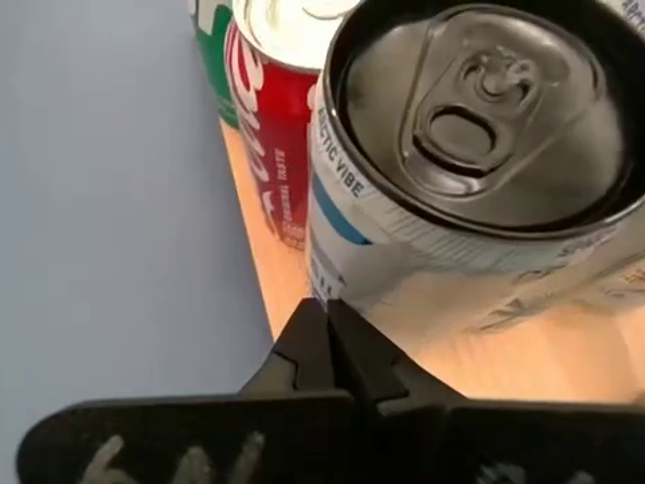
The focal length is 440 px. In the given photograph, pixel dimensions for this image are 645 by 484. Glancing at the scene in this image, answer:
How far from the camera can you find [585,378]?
0.677 ft

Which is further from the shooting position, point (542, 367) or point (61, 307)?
point (61, 307)

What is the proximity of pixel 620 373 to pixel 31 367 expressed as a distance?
0.991 feet

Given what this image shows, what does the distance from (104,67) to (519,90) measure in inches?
13.46

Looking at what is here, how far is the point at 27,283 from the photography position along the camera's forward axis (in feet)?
0.832

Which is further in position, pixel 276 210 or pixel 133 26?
pixel 133 26

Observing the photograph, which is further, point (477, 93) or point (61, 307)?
point (61, 307)

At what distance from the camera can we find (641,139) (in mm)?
72

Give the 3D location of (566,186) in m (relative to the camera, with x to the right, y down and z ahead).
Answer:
(0.037, -0.008, 0.069)

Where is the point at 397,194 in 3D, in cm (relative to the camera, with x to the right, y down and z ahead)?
(1.1, -0.7, 6.5)

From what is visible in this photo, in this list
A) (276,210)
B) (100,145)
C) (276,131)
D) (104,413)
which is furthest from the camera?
(100,145)

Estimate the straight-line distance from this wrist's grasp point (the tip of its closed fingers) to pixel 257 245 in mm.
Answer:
120

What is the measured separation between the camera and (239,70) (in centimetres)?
12.7

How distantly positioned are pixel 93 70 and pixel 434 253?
348 millimetres

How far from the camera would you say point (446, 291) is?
8.2 centimetres

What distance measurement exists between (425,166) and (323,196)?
0.063 ft

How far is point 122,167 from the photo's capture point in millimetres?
290

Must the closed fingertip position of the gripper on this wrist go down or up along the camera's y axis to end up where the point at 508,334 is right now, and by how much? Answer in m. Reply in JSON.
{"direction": "down", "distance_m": 0.024}

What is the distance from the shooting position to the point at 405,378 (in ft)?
0.223

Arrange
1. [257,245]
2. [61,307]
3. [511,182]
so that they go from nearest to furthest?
[511,182]
[257,245]
[61,307]

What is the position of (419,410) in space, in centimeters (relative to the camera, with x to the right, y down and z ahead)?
(1.2, 2.2, 5.7)

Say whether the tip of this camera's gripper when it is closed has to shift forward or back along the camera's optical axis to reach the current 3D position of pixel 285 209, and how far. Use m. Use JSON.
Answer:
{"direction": "forward", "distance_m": 0.072}

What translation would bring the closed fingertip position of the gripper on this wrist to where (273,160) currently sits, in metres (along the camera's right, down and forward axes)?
(-0.018, -0.047, 0.041)

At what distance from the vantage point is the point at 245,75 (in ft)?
0.409

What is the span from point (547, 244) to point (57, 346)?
0.860 ft

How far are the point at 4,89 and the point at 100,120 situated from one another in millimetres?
86

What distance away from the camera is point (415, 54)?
7.6 centimetres
